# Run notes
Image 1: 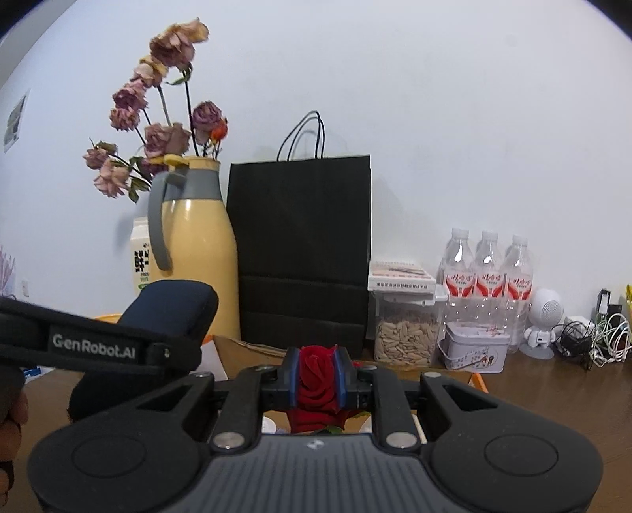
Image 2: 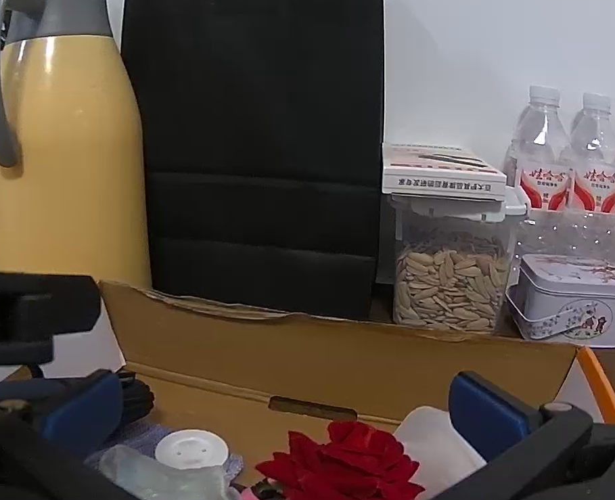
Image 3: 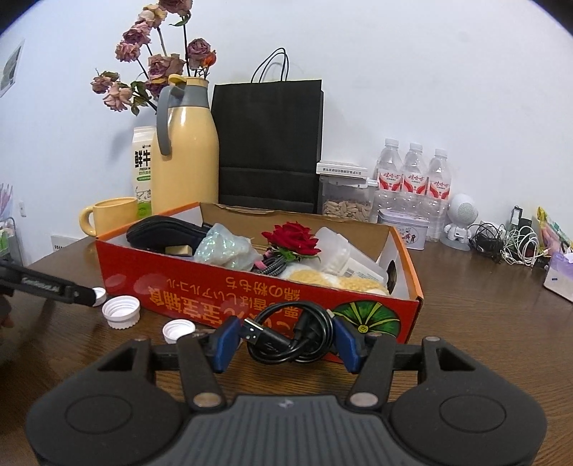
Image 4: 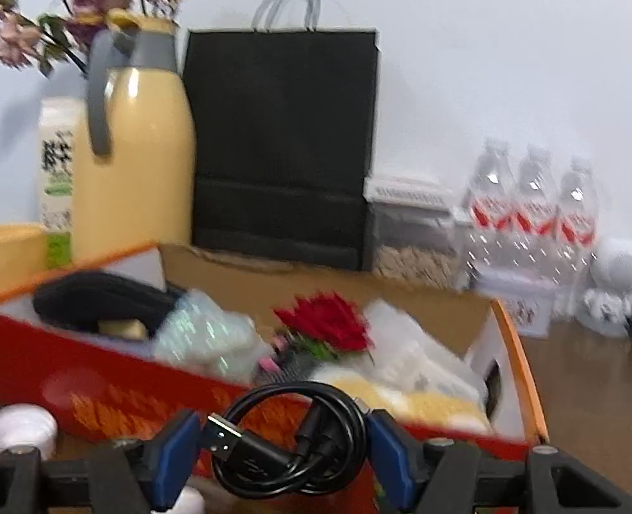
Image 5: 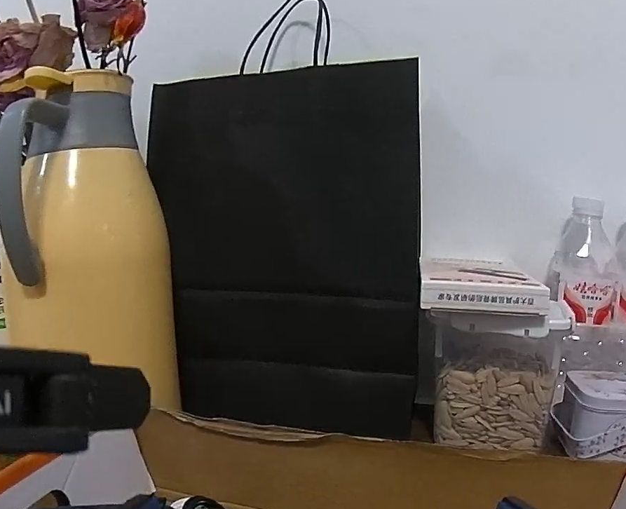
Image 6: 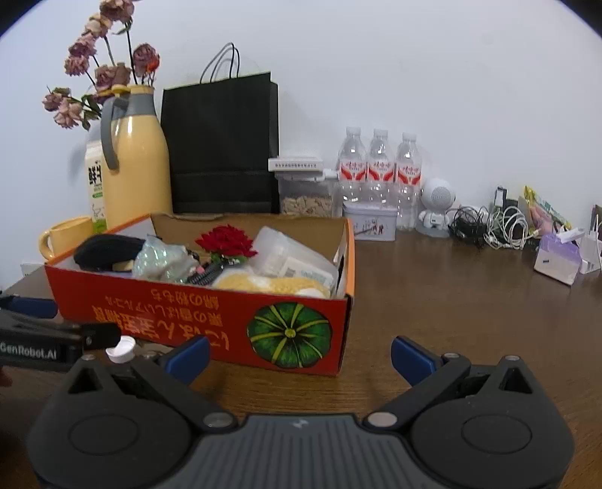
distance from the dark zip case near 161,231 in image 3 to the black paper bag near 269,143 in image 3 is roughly 0.334 metres
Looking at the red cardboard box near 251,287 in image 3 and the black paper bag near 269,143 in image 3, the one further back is the black paper bag.
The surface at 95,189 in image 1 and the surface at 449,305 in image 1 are 1.013 metres apart.
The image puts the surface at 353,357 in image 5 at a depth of 0.431 metres.
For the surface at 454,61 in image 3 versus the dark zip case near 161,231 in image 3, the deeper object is the surface at 454,61 in image 3.
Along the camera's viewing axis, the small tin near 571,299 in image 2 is 0.395 metres out.
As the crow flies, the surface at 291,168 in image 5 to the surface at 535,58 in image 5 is 0.287 metres.
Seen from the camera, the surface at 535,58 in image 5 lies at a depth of 0.489 metres.
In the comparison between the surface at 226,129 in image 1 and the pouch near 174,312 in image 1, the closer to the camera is the pouch near 174,312 in image 1.
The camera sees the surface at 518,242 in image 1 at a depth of 0.451 metres.
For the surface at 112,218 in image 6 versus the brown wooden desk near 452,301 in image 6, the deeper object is the surface at 112,218 in image 6.
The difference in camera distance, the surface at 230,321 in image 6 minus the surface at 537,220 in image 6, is -0.330 metres.
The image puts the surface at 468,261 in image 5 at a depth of 0.491 metres.
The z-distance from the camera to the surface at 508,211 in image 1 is 0.476 metres.
